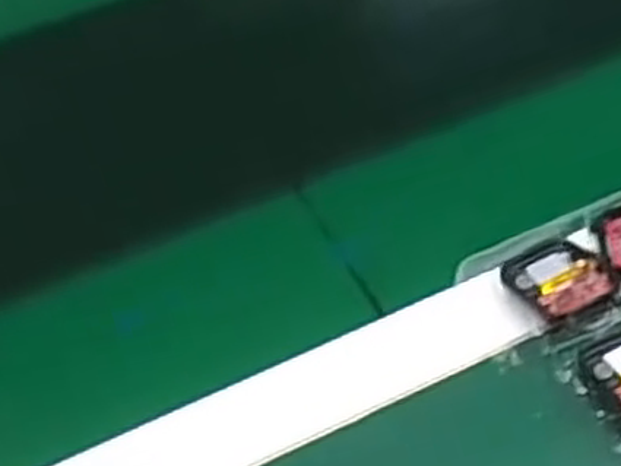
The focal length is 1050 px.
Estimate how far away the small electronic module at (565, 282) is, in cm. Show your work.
Edges: (521, 299), (601, 260)
Real size ≈ 3.6 cm
Size in the image = √((601 − 521)² + (299 − 260)²) = 89 px
Distance = focal length × real size / size in the image = 1050 × 3.6 / 89 = 42.5 cm
